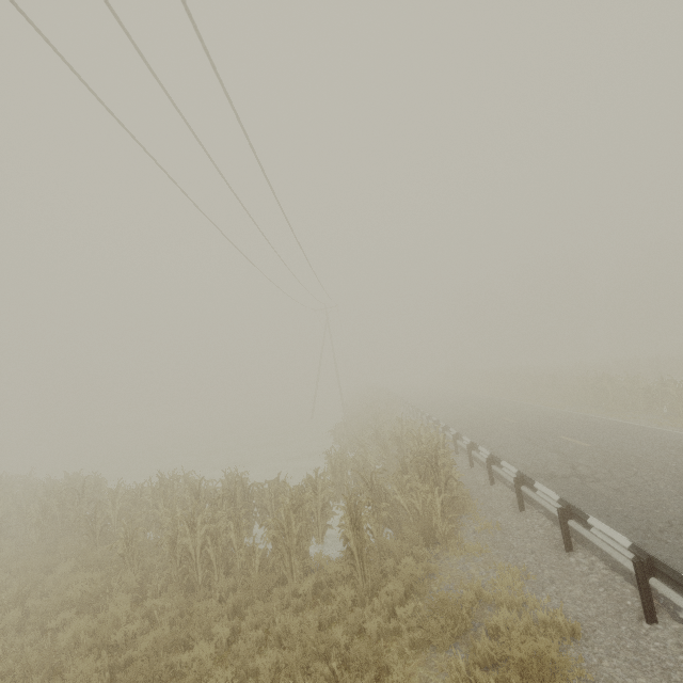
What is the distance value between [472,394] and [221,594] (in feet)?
102

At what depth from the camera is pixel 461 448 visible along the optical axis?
50.7ft

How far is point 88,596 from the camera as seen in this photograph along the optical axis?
7727 mm

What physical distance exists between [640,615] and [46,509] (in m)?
16.0

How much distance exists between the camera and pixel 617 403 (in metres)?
18.5

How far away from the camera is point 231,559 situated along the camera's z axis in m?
7.71

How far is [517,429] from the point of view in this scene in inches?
653

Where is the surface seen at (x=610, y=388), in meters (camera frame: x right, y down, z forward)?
(15.15, 2.67, 19.20)

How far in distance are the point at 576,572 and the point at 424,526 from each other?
303 cm

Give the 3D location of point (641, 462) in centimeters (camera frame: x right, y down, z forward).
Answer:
(893, 360, 1016)

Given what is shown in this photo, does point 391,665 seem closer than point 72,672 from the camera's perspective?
Yes

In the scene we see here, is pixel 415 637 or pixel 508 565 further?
pixel 508 565

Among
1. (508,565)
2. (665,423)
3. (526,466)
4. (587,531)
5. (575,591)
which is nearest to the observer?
(575,591)

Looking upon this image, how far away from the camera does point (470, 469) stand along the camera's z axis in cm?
1282

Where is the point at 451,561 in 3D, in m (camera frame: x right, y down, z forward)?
(2.35, 4.68, 7.26)

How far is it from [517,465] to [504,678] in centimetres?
860

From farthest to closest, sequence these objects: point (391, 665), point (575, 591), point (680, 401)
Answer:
1. point (680, 401)
2. point (575, 591)
3. point (391, 665)

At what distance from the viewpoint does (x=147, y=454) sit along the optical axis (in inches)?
1309

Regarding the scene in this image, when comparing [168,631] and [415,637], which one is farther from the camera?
[168,631]

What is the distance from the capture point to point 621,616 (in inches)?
204
